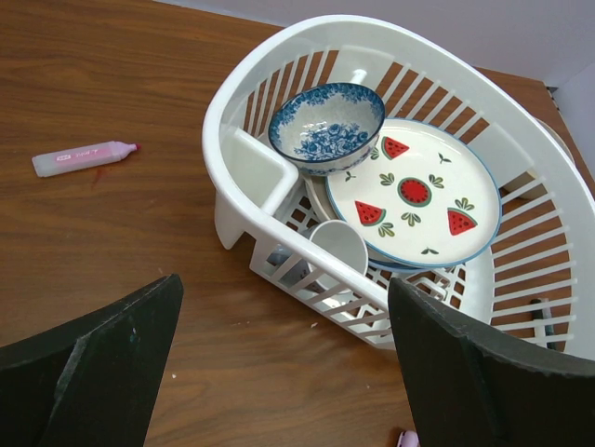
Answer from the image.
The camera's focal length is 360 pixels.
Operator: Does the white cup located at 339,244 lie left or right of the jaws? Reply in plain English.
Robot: For the white cup located at 339,244, it's right.
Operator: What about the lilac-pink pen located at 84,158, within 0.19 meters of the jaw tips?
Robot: nope
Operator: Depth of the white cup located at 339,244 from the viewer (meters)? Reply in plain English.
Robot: 0.347 meters or so.
